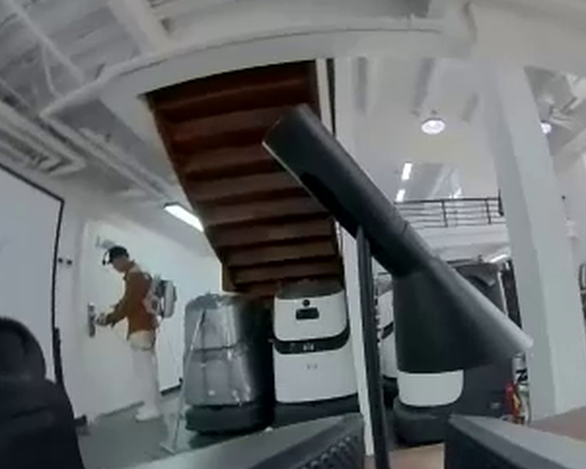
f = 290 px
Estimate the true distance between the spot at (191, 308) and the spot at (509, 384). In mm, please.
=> Approx. 2372 mm
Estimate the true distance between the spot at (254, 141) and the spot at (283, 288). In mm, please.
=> Approx. 1225 mm
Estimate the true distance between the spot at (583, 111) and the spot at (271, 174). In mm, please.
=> Approx. 7314 mm
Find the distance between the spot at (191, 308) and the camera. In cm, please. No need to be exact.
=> Approx. 245 cm
